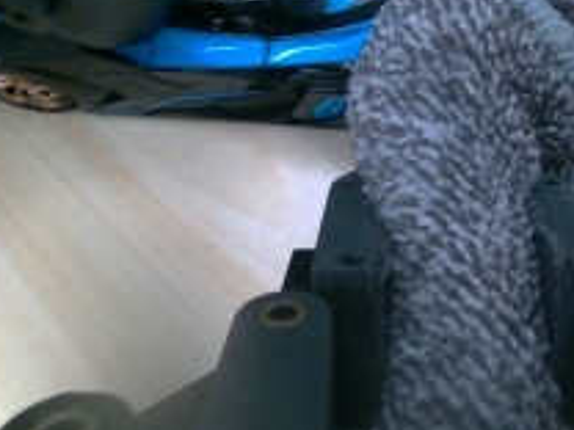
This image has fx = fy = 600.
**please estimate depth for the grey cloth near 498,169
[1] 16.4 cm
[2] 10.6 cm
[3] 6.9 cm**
3

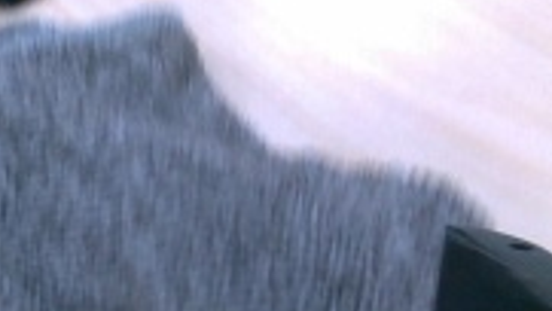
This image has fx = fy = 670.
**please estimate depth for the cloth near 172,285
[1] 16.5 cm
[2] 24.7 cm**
1

